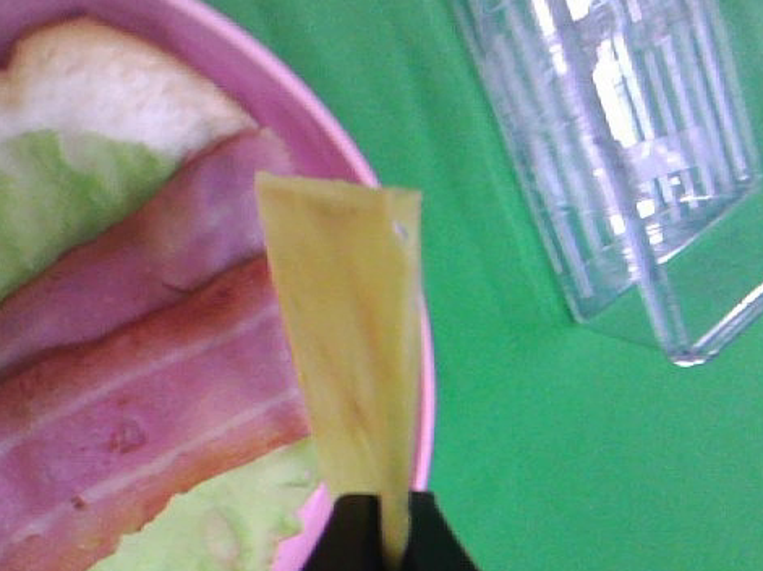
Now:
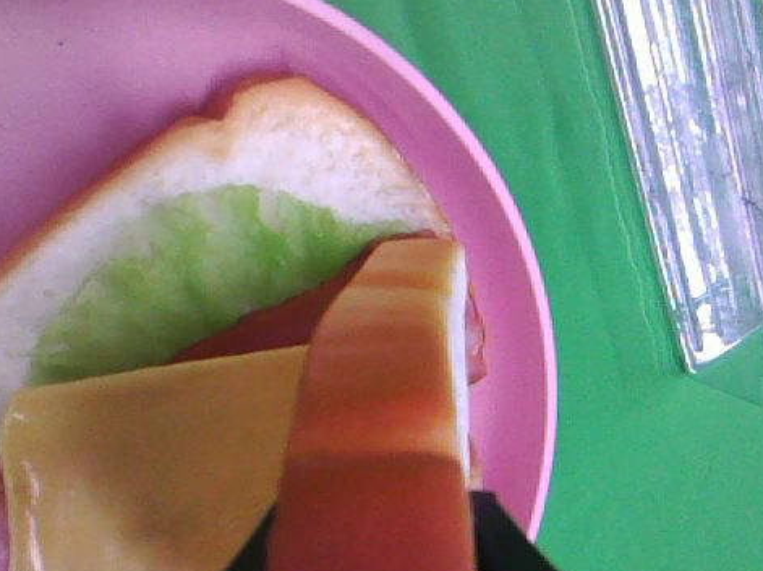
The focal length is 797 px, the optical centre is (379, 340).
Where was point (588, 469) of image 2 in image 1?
[486, 431]
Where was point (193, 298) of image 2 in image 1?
[8, 251]
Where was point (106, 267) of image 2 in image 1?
out of view
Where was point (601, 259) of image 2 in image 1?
[476, 216]
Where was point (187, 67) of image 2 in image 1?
out of view
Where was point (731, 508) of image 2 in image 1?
[642, 463]
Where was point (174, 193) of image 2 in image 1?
out of view
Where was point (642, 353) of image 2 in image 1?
[530, 310]
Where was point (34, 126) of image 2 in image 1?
out of view
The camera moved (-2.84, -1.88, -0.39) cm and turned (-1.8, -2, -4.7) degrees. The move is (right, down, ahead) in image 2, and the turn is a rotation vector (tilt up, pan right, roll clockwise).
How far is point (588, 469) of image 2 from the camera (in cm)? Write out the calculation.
Match in image 1: (486, 431)
Lens distortion: small
Corrected for the turn = (486, 431) rotated by (1.8, 2, 4.7) degrees = (507, 416)
Parallax in x = 507 - 588 = -81 px
Pixels from centre = 507 - 379 = 128 px
Depth = (focal length * move right - pixels from centre * move ahead) / parallax = (797 * (-2.84) - 128 * (-0.39)) / (-81) = (-2263.48 - (-49.92)) / (-81) = -2213.56 / (-81) = 27.3 cm
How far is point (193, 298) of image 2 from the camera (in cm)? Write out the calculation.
Match in image 1: (8, 251)
Lens distortion: small
Corrected for the turn = (8, 251) rotated by (1.8, 2, 4.7) degrees = (49, 198)
Parallax in x = 49 - 193 = -144 px
Pixels from centre = 49 - 379 = -330 px
Depth = (focal length * move right - pixels from centre * move ahead) / parallax = (797 * (-2.84) - (-330) * (-0.39)) / (-144) = (-2263.48 - 128.7) / (-144) = -2392.18 / (-144) = 16.6 cm
